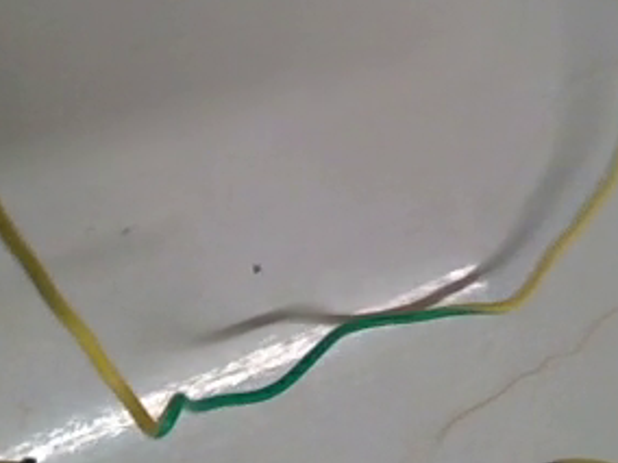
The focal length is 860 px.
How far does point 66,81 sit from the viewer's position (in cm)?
17.7

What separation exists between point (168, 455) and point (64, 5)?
104 millimetres

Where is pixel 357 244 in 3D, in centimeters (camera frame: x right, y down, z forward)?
(1.2, 0.3, 21.0)

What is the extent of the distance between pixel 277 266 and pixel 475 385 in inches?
2.63

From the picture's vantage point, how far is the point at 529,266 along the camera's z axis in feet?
0.759

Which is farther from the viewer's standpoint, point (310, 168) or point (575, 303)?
point (575, 303)

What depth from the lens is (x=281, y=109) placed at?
0.197 metres

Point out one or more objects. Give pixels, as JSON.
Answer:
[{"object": "cable", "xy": [338, 324]}]

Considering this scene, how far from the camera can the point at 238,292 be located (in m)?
0.200

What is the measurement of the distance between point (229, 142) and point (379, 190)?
1.59 inches

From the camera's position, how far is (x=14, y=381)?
0.600 feet

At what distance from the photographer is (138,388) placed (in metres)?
0.194

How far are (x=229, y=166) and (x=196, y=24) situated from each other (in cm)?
3.2

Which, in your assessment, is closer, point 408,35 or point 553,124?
point 408,35

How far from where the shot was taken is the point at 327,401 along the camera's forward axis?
0.213 meters

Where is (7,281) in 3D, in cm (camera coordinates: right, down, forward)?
(-6.4, 1.1, 17.9)

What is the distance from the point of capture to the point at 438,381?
8.87 inches

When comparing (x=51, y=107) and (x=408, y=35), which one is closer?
(x=51, y=107)
